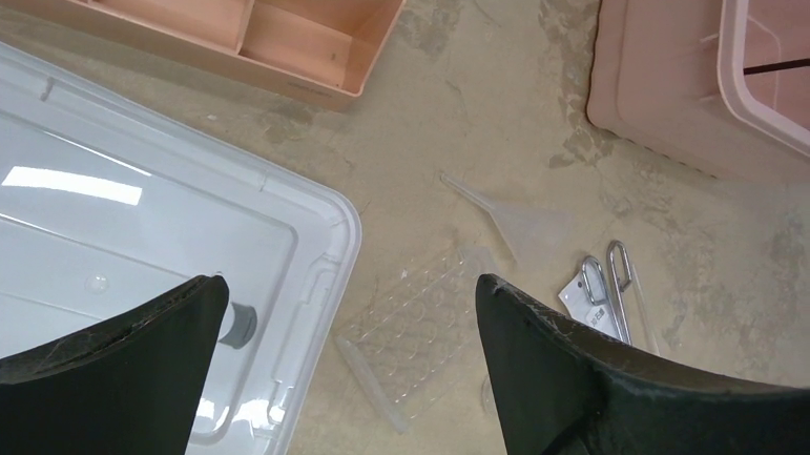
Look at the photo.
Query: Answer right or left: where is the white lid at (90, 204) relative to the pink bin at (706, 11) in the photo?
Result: left
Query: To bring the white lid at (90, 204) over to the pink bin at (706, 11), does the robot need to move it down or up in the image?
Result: up
